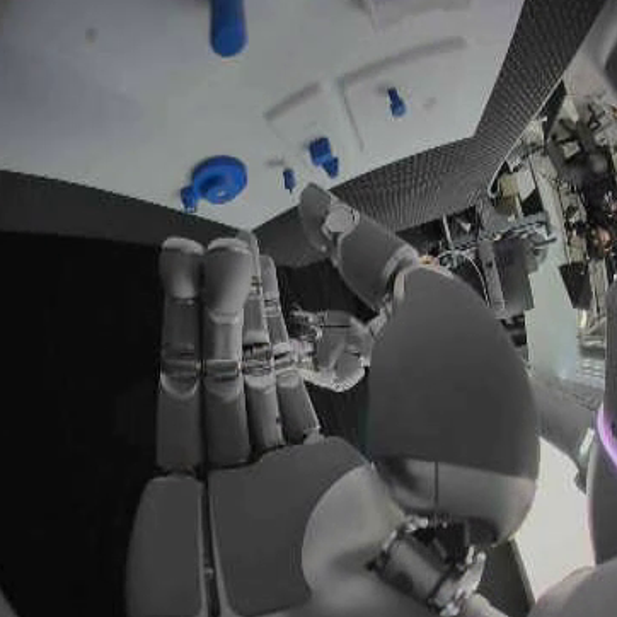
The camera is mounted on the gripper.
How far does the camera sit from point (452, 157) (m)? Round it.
0.30 meters
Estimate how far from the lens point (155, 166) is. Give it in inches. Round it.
7 inches
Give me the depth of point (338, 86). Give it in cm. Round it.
15 centimeters
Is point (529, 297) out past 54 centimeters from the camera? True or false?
true
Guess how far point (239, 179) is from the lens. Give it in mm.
226 millimeters
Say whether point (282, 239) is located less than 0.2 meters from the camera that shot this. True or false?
false
